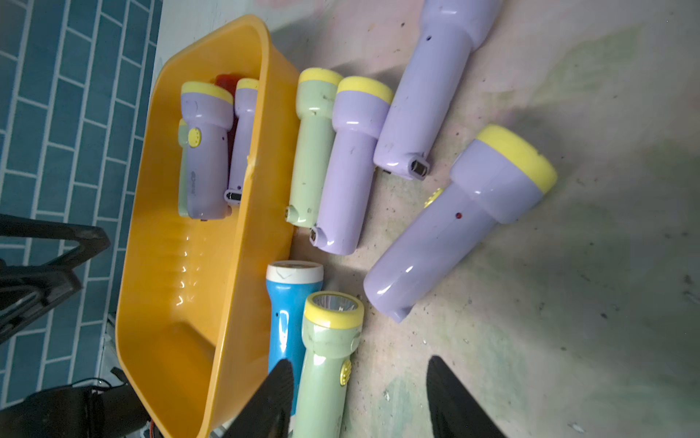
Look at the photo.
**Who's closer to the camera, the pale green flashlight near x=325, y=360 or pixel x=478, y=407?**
pixel x=478, y=407

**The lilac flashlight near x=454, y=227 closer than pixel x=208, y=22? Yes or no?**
Yes

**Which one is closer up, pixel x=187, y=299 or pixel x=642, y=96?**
pixel x=642, y=96

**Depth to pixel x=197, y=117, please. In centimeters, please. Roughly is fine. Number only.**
23

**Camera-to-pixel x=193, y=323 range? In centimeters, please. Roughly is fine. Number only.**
35

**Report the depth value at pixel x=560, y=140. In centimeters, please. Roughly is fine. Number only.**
14

